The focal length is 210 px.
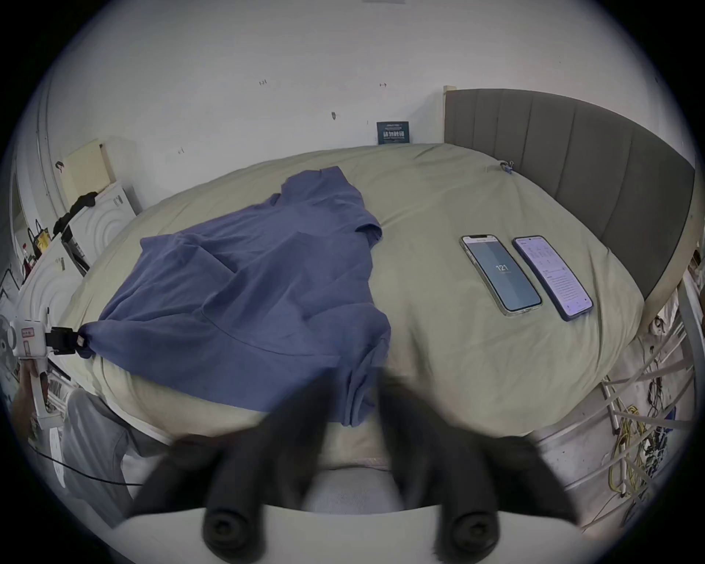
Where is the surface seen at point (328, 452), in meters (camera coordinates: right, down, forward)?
(-0.020, 0.139, 0.133)

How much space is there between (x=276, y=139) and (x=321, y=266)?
1.08 metres

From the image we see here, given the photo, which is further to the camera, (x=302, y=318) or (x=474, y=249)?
(x=474, y=249)

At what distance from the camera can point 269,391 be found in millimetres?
161

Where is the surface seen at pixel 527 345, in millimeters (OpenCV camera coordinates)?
(187, 68, 165)

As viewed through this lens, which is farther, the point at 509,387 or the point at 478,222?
the point at 478,222

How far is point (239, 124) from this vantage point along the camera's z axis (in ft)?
2.68

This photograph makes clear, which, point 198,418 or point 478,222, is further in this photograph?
point 478,222

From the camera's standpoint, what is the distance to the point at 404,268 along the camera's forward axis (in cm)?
25.9

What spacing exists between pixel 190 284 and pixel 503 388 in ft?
1.41

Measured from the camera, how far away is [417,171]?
0.48 metres

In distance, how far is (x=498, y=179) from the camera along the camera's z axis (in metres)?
0.41

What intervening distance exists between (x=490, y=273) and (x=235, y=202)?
613mm

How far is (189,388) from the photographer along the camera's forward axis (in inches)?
6.20

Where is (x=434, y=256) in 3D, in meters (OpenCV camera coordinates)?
(0.111, -0.035, 0.270)

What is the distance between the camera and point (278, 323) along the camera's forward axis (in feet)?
0.66

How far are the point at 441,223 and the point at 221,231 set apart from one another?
428 mm

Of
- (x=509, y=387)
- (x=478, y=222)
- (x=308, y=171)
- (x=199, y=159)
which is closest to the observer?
(x=509, y=387)

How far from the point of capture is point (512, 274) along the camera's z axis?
229mm

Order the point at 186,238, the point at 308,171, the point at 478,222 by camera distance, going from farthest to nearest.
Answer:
the point at 308,171
the point at 186,238
the point at 478,222

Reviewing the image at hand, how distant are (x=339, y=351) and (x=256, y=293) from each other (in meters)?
0.12

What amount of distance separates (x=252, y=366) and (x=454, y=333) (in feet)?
0.66

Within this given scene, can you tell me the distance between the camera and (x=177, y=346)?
175mm
